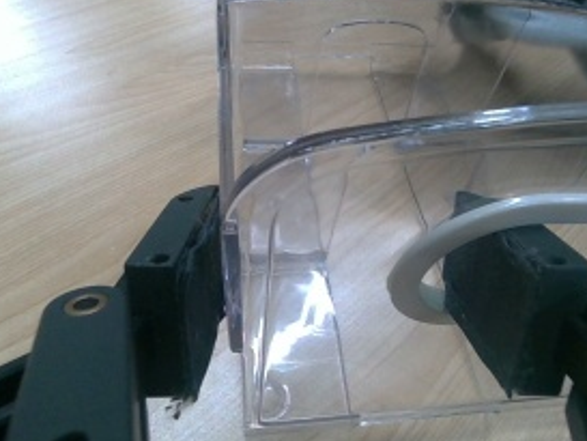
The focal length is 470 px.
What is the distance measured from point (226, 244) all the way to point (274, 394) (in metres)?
0.105

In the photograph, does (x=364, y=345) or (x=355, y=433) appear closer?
(x=355, y=433)

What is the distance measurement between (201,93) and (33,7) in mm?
159

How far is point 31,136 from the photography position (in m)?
0.259

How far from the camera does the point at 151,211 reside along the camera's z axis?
0.232 m

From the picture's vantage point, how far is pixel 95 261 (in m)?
0.212

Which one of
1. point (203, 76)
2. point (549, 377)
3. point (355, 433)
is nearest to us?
point (549, 377)

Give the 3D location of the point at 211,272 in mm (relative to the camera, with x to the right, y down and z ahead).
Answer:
(-16, 10, 92)

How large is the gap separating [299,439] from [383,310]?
0.067 meters

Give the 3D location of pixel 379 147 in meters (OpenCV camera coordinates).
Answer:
(0.017, -0.014, 0.092)

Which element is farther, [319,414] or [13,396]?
[319,414]

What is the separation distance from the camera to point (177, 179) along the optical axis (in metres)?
0.247

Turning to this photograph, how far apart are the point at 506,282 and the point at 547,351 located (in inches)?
0.53

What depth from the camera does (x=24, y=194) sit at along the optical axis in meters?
0.233

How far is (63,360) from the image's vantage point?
62mm

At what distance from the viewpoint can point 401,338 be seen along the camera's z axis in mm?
199

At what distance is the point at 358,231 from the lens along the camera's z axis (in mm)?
231
